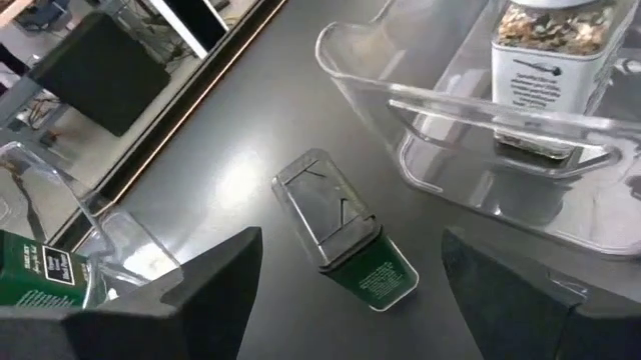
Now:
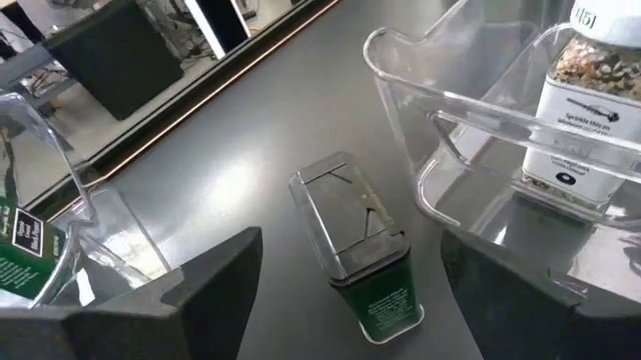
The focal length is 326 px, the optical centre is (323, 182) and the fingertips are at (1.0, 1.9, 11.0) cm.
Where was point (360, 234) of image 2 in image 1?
[337, 223]
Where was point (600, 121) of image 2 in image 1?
[546, 76]
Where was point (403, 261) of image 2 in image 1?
[377, 241]
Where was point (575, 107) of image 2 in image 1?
[522, 66]
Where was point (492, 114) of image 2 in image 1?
[442, 102]
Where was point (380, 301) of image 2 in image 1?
[368, 276]
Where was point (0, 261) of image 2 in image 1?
[40, 295]
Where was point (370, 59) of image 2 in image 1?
[322, 60]
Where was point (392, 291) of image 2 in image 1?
[377, 266]
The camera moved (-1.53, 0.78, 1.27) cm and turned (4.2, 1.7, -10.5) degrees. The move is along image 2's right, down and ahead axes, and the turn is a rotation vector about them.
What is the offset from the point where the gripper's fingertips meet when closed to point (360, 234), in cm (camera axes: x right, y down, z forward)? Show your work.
Match in image 1: (337, 223)
Lens distortion: small
Without the rotation = (337, 223) rotated by (-4.2, -1.7, 10.5) degrees = (317, 248)
Parallax in x = 317 - 360 = -43 px
Pixels from centre = 317 - 323 = -6 px
Depth = (focal length · move right - pixels from centre · move ahead) / parallax = (326 · (-1.53) - (-6) · 1.27) / (-43) = (-498.78 - (-7.62)) / (-43) = -491.16 / (-43) = 11.4 cm
Right of the camera = (x - centre x) · depth / focal length = (360 - 323) · 11.4 / 326 = 1.3 cm
Down from the camera = (y - centre y) · depth / focal length = (234 - 182) · 11.4 / 326 = 1.8 cm
From the fingertips = (right, down, depth) - fingertips = (1.3, 1.8, 11.4) - (1.0, 1.9, 11.0) = (0.3, -0.1, 0.4) cm
Would closing now pinch that exact spot? yes
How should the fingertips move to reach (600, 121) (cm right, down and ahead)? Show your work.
Match in image 1: (546, 76)
Lens distortion: small
Without the rotation = (546, 76) rotated by (-4.2, -1.7, 10.5) degrees = (541, 143)
Parallax in x = 541 - 600 = -59 px
Pixels from centre = 541 - 323 = 218 px
Depth = (focal length · move right - pixels from centre · move ahead) / parallax = (326 · (-1.53) - 218 · 1.27) / (-59) = (-498.78 - 276.86) / (-59) = -775.64 / (-59) = 13.1 cm
Right of the camera ≈ 11.3 cm
Down from the camera ≈ -2.5 cm
From the fingertips = (right, down, depth) - fingertips = (11.3, -2.5, 13.1) - (1.0, 1.9, 11.0) = (10.3, -4.4, 2.1) cm
Would closing now pinch that exact spot? no
